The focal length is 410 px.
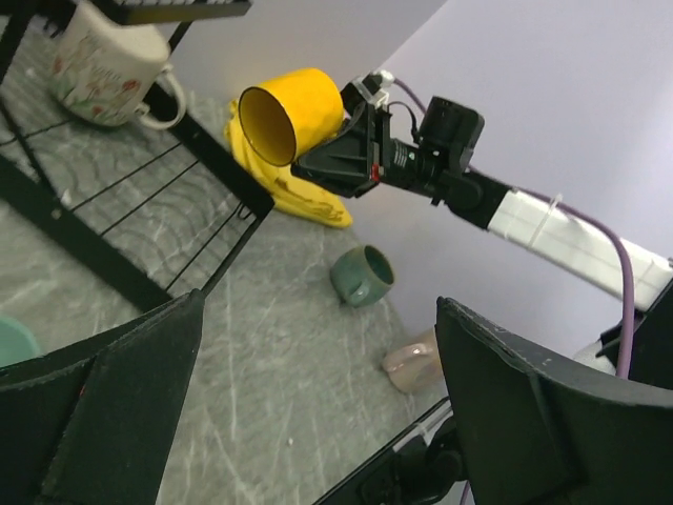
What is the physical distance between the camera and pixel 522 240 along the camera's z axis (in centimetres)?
45.7

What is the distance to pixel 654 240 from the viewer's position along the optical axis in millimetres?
667

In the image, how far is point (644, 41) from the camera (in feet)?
2.223

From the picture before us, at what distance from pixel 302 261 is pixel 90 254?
38.1cm

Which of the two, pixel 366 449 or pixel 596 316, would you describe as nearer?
pixel 366 449

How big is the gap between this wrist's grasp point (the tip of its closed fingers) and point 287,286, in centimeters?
51.8

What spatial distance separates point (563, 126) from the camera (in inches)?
29.17

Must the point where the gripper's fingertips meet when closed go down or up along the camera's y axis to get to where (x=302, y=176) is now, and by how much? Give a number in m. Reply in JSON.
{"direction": "up", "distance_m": 0.104}

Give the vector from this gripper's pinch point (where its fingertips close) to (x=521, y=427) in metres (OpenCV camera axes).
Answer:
(0.043, 0.016, -0.069)

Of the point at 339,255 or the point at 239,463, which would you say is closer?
the point at 239,463

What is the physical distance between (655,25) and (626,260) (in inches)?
20.45

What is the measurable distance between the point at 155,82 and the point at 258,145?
0.241 metres

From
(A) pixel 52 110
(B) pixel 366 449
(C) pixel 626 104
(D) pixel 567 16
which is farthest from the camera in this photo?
(D) pixel 567 16

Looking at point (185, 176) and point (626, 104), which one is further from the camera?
point (626, 104)

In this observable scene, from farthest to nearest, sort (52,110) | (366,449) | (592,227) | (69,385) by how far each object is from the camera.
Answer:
(366,449)
(52,110)
(592,227)
(69,385)

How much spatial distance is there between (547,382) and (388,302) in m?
0.815

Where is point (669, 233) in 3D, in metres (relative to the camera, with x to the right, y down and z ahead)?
(0.540, -0.036, 0.657)

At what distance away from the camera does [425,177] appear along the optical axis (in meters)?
0.503

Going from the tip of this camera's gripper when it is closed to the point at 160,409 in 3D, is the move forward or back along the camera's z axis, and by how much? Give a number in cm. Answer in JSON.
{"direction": "back", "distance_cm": 3.5}

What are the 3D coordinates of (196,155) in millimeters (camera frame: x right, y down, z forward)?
(-212, -153, 628)

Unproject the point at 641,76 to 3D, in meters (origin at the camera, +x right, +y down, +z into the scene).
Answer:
(0.511, -0.298, 0.678)

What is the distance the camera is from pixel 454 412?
0.409 feet

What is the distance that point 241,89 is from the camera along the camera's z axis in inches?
32.50

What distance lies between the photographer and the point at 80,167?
1.610 feet

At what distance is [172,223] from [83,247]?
0.544ft

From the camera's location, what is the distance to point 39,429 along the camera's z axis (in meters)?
0.068

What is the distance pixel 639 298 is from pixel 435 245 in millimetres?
474
